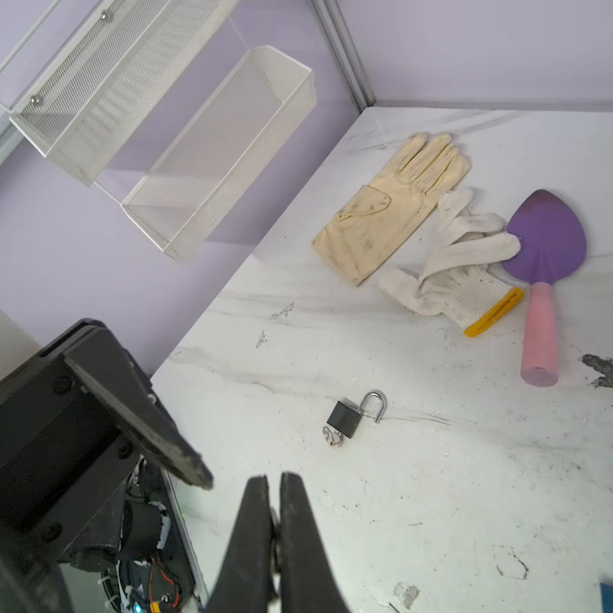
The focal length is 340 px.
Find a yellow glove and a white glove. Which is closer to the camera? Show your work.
Yellow glove: pixel (391, 205), depth: about 52.2 cm
White glove: pixel (456, 288), depth: about 39.7 cm
Depths: 39.7 < 52.2
Answer: white glove
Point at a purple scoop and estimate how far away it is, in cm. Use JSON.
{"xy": [548, 228], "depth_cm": 36.6}
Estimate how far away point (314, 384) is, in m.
0.455
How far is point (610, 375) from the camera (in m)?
0.290
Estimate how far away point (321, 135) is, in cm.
71.8
